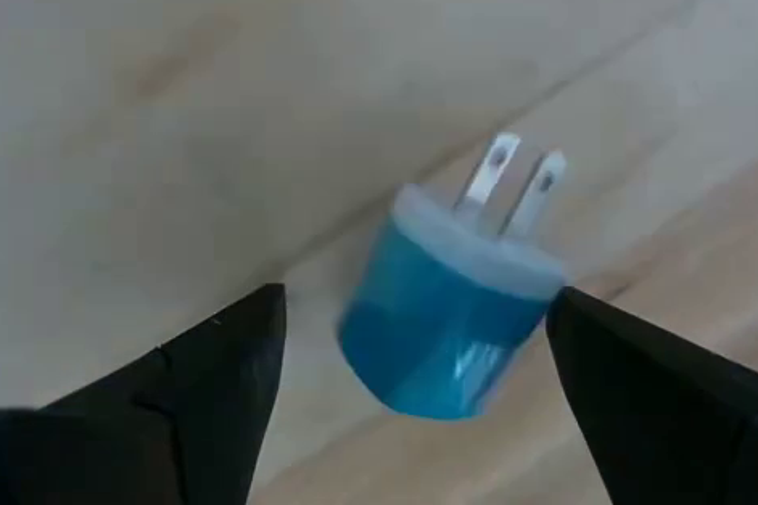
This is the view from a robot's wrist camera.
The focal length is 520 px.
- Please indicate whether the prong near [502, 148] is to the left or right of the robot's gripper in the image.
- Right
- is the prong down or up from the blue charger in the frame
- Up
